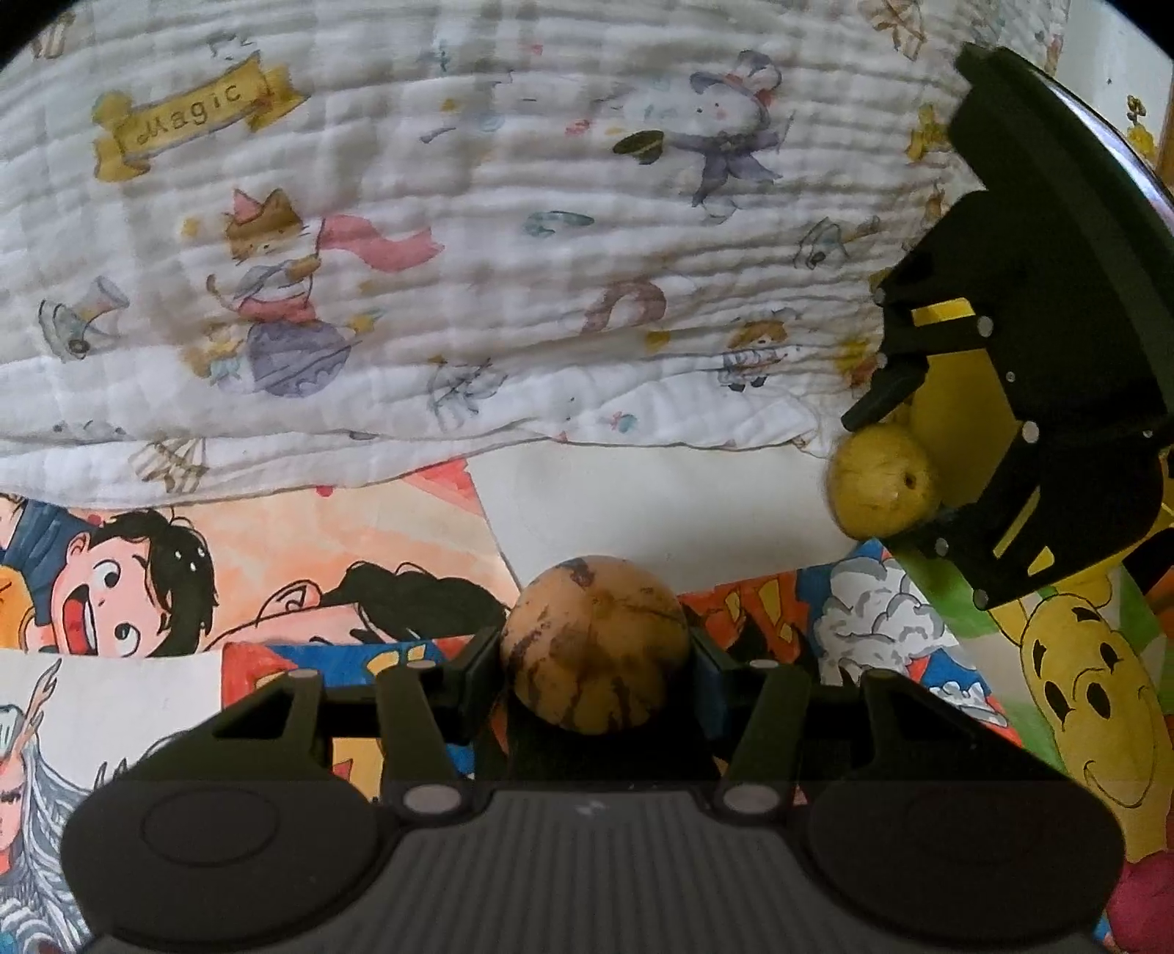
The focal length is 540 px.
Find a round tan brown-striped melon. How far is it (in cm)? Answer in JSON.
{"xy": [596, 637], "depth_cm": 13.1}
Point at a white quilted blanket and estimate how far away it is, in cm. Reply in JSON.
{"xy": [299, 240], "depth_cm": 14.1}
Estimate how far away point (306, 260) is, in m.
0.15
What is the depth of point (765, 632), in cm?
18.8
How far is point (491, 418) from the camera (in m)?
0.22
